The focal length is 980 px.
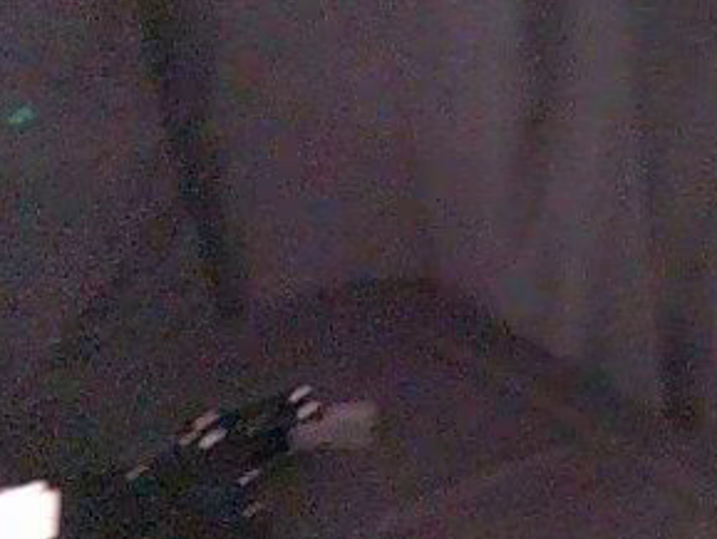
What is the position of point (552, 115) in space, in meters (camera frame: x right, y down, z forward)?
(0.166, -0.130, 0.847)

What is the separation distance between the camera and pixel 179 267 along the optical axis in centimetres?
84.7

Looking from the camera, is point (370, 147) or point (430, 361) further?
point (370, 147)

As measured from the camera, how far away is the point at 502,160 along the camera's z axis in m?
0.862

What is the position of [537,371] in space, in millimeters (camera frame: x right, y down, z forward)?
(129, 73, 694)

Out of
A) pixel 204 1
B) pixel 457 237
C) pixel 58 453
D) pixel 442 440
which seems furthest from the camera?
pixel 457 237

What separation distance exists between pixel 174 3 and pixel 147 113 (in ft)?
0.274

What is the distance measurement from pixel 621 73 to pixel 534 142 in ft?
0.301

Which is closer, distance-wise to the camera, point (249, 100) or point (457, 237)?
point (249, 100)

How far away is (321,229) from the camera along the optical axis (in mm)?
871

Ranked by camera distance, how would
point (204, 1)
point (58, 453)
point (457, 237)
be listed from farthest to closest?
point (457, 237) > point (204, 1) > point (58, 453)

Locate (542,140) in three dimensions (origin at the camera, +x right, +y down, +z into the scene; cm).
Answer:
(16.0, -11.0, 85.6)

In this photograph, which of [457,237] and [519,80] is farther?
[457,237]

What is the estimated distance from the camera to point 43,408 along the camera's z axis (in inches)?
30.27

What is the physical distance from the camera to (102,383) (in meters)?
0.791

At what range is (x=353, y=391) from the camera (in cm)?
70.4

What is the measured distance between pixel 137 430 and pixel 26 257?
0.606ft

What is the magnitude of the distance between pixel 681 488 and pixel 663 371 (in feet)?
1.319

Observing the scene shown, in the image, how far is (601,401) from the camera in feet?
2.102

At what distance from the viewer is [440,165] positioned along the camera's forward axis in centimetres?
86.4

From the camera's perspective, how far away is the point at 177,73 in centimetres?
79.0

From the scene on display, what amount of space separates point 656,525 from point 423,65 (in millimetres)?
456

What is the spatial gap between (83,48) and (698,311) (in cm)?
56.1
